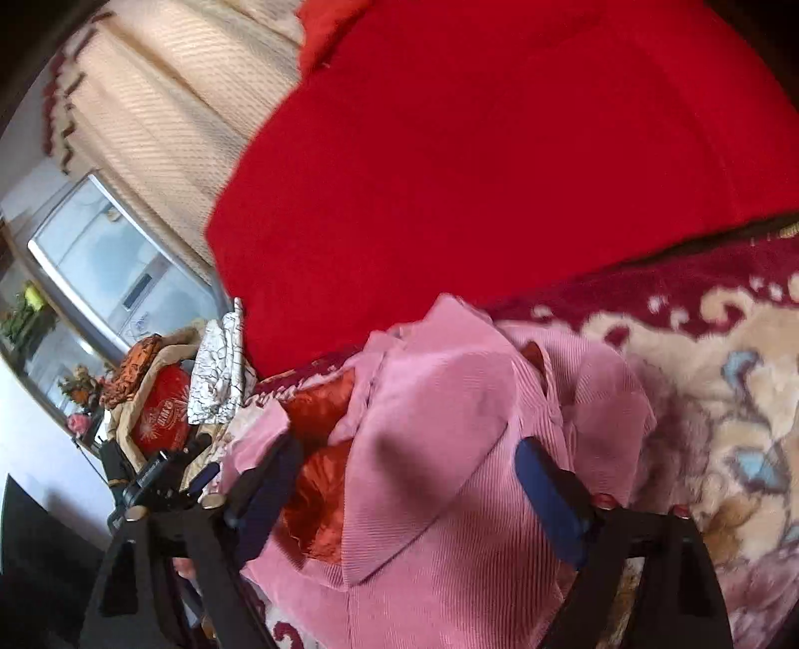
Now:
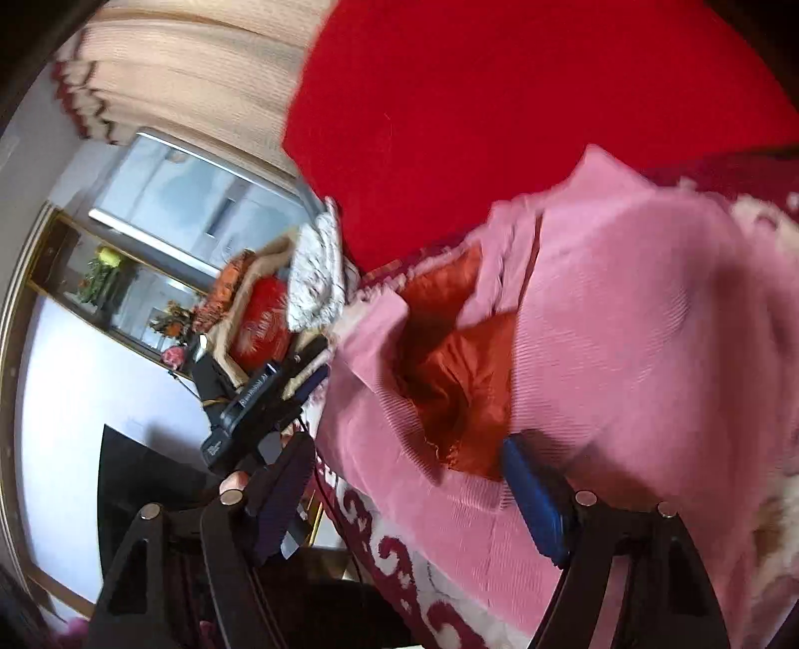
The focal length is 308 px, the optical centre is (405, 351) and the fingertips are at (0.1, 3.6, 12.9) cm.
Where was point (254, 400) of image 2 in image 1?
[149, 481]
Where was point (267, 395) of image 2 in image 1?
[162, 480]
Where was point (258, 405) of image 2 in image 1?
[154, 488]
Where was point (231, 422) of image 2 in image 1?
[131, 499]
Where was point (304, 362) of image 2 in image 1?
[192, 454]
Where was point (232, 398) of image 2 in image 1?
[132, 479]
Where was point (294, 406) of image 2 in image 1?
[190, 500]
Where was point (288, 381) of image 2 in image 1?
[185, 477]
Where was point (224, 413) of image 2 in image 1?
[125, 491]
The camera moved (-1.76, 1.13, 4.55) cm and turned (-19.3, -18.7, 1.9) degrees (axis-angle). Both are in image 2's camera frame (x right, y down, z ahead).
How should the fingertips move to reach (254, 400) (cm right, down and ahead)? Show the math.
Match in image 1: (149, 481)
Lens distortion: too large to triangulate
Depth ≈ 25.5 cm
Right of the camera ≈ -13.7 cm
Down from the camera ≈ 4.4 cm
From the fingertips = (right, down, depth) − fingertips = (-13.7, 4.4, 25.5) − (0.1, 3.6, 12.9) = (-13.8, 0.8, 12.6) cm
If I closed now, would that point be between the fingertips? no
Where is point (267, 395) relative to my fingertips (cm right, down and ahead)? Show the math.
Match in image 1: (162, 480)
Lens distortion: too large to triangulate
Depth ≈ 26.4 cm
Right of the camera ≈ -12.8 cm
Down from the camera ≈ 4.1 cm
From the fingertips = (right, down, depth) − fingertips = (-12.8, 4.1, 26.4) − (0.1, 3.6, 12.9) = (-12.9, 0.5, 13.5) cm
If I closed now, would that point be between the fingertips? no
